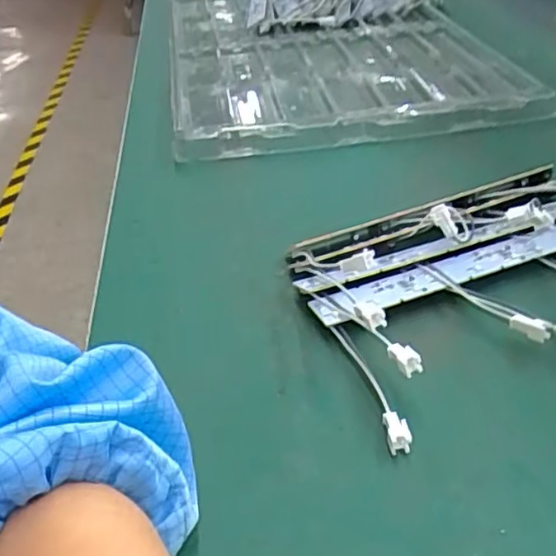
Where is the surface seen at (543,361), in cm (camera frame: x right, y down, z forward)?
(12.9, 4.1, 31.3)

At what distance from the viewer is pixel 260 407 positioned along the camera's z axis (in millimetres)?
303

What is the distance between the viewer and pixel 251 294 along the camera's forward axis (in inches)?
14.91

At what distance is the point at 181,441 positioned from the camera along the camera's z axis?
25.0cm

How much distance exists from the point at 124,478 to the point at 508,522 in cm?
14.6

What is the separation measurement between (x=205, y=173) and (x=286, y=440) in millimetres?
266

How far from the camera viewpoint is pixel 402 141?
1.715 feet

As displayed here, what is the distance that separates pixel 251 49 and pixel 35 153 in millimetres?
1498

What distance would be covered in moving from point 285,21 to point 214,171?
359 millimetres

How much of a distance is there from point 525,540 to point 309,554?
81 mm

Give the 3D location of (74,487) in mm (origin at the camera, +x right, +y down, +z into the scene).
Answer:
(-64, 66, 204)

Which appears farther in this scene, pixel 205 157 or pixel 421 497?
pixel 205 157

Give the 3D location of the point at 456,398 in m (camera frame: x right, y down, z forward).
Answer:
(0.084, 0.057, 0.301)

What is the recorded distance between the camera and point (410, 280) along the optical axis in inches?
14.16

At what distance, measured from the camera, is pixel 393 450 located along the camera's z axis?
0.904ft

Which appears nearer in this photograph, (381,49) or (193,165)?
(193,165)

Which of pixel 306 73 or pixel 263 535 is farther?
pixel 306 73

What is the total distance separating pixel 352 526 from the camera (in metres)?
0.250

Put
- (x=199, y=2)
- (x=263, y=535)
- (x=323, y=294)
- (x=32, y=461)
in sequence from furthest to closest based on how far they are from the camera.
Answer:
(x=199, y=2) > (x=323, y=294) > (x=263, y=535) > (x=32, y=461)

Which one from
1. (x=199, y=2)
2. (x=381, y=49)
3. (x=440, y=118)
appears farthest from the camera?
(x=199, y=2)

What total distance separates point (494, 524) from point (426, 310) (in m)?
0.128

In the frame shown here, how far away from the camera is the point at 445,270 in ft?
1.194

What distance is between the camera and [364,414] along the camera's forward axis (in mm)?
295
